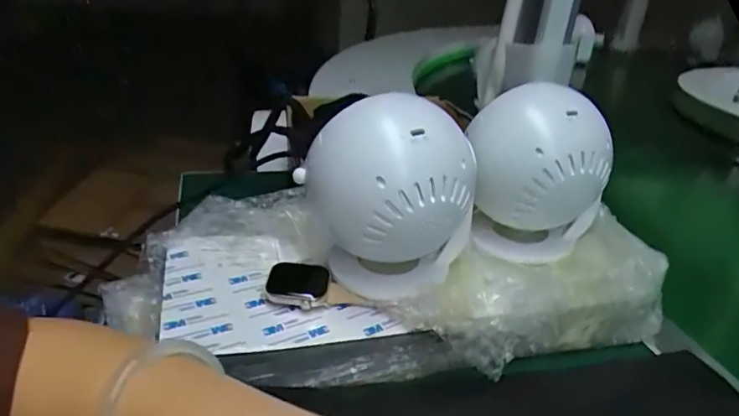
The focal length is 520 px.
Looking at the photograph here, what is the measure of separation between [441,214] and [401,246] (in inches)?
1.30

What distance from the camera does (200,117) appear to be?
753 mm

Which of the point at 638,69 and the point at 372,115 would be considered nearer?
the point at 372,115

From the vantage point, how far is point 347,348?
0.322 meters

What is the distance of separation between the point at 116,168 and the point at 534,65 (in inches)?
35.41

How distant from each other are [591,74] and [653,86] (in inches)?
8.66

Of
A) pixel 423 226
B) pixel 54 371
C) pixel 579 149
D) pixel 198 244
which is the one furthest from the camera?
pixel 198 244

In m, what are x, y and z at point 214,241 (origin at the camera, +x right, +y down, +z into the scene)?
(-0.117, 0.025, 0.392)

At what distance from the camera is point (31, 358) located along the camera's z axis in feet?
0.759

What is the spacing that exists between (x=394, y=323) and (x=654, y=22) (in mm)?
1666

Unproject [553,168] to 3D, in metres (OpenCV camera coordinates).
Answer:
(0.121, -0.026, 0.341)

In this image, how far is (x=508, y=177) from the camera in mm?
349

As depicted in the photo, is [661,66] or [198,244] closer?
[198,244]

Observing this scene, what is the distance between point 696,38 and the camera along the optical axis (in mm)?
1551

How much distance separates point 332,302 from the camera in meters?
0.341

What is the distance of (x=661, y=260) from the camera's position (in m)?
0.370

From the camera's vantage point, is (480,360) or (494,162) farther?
(494,162)

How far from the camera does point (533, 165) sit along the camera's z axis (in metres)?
0.341

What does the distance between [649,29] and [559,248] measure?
1.545 m

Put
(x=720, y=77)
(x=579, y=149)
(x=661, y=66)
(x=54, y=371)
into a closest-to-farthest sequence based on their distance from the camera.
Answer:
(x=54, y=371)
(x=579, y=149)
(x=720, y=77)
(x=661, y=66)

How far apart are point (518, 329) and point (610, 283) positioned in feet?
0.249

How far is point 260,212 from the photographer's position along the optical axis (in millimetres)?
402

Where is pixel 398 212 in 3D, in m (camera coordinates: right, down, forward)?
(0.017, 0.003, 0.299)
